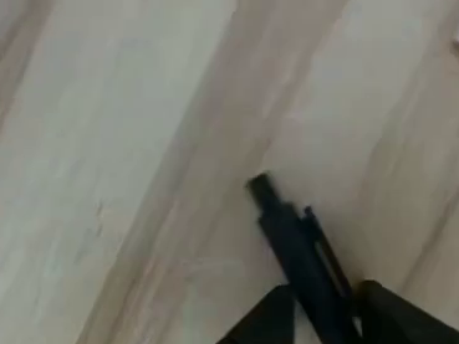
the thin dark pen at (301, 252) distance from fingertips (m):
0.037
